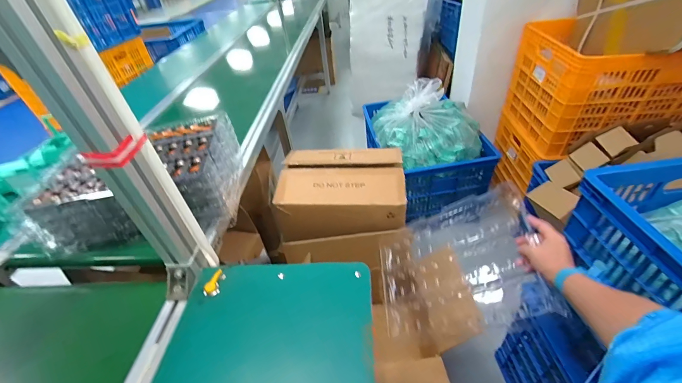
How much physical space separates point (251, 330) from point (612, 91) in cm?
160.0

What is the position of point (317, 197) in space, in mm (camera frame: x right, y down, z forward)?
(-75, 20, 965)

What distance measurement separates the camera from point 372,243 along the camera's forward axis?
0.92m

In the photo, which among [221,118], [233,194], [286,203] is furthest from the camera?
[286,203]

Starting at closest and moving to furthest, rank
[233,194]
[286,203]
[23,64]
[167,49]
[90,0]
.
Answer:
1. [23,64]
2. [233,194]
3. [286,203]
4. [90,0]
5. [167,49]

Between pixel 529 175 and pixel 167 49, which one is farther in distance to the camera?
pixel 167 49

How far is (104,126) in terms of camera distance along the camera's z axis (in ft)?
1.18

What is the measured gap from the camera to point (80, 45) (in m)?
0.33

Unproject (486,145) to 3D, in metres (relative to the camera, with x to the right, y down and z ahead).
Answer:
(0.712, -0.227, 1.498)

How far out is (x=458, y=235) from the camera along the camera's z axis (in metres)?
0.74

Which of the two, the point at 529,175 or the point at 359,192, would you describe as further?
the point at 529,175

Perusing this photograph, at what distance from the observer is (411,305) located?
73.4 centimetres

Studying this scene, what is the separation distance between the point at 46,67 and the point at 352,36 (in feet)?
8.16

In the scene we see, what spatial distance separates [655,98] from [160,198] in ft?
6.18

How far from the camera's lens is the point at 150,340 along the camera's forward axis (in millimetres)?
458

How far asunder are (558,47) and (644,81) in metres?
0.38

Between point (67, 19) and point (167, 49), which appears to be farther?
point (167, 49)

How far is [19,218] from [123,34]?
188.2 centimetres

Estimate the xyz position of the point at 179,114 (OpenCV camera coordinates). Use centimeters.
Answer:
(-122.6, -58.3, 232.0)

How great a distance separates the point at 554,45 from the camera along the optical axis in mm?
1322

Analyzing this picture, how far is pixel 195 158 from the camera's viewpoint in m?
0.65

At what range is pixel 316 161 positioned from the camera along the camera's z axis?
42.16 inches

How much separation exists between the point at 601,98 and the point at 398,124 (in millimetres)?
836
